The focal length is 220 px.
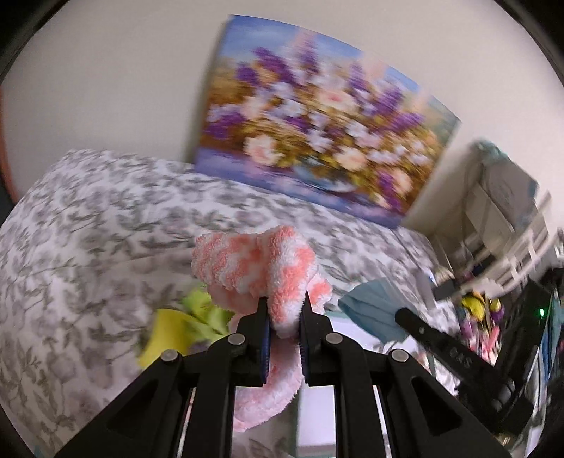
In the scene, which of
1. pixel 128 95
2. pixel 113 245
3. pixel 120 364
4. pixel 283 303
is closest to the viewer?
pixel 283 303

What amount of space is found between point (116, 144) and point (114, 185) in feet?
0.662

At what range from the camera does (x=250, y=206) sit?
0.468 metres

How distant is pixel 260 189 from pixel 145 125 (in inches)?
14.89

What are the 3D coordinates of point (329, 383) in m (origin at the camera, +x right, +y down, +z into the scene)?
(0.017, 0.050, 0.064)

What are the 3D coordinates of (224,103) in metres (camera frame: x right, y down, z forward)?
(-0.122, -0.298, 0.386)

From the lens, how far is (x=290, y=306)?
92mm

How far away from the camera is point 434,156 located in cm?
43.8

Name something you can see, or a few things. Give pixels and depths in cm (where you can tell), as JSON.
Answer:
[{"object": "flower painting", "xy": [317, 127], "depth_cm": 42.1}, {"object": "fluffy pink-and-white sock", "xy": [261, 267], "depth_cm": 11.9}, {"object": "grey leaf-patterned cover", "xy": [88, 229]}]

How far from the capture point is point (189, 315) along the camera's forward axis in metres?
0.256

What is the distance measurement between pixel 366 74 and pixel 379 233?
0.415m

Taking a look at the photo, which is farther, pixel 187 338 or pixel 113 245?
pixel 113 245

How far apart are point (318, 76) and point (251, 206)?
322 mm

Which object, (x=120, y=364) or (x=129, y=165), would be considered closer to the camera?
(x=120, y=364)

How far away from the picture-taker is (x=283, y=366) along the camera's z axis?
10.4 centimetres

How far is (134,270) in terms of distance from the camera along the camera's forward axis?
0.287m

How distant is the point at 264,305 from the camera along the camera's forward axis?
0.098 m

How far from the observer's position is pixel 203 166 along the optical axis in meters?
0.481
